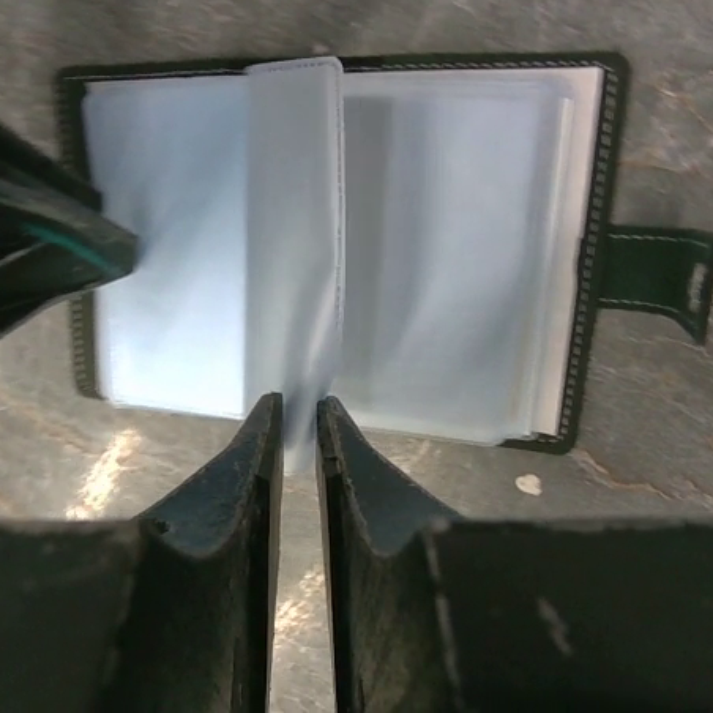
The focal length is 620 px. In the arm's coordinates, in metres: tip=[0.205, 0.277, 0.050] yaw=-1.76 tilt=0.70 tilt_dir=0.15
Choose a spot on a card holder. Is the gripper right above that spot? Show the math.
Card holder: at (380, 232)
Spot straight below the gripper: (327, 373)
Gap right in the picture ≈ 0.015 m
Gap up in the picture ≈ 0.040 m
Picture right, in the arm's axes = (cos(yaw), sin(yaw)) = (cos(-1.76), sin(-1.76)) = (-0.188, -0.982)
Picture up, in the arm's axes = (-sin(yaw), cos(yaw)) = (0.982, -0.188)
Move = gap right × picture right + gap up × picture up = 0.015 × (-0.188, -0.982) + 0.040 × (0.982, -0.188) = (0.036, -0.022) m
Goal = tip + move = (0.205, 0.277) + (0.036, -0.022) = (0.241, 0.255) m
Distance to move = √(0.036² + (-0.022)²) = 0.042 m
Lined up (within 0.02 m)? 0.042 ≥ 0.02, so no
